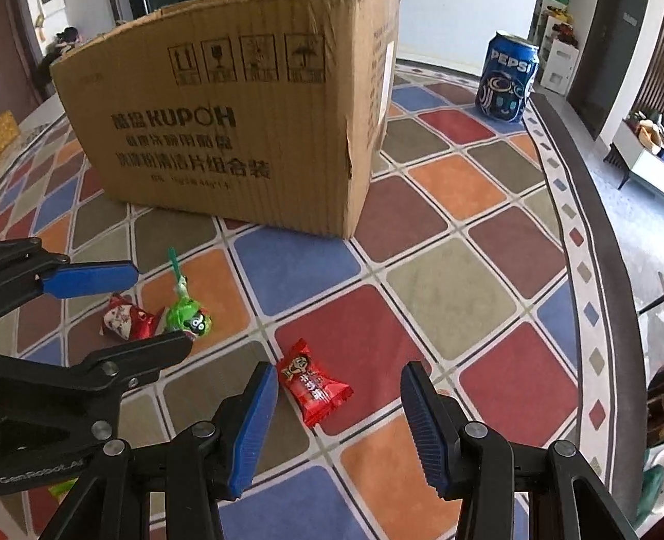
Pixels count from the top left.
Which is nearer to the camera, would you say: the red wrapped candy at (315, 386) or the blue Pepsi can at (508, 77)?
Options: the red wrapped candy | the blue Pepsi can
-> the red wrapped candy
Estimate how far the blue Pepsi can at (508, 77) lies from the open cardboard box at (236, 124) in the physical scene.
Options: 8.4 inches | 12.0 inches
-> 12.0 inches
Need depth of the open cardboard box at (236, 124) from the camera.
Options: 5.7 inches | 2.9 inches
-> 5.7 inches
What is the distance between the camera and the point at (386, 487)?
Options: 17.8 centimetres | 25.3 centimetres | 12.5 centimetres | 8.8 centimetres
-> 12.5 centimetres
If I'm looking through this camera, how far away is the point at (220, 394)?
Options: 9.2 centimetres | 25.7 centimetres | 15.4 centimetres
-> 15.4 centimetres
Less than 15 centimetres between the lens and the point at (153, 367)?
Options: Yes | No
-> Yes
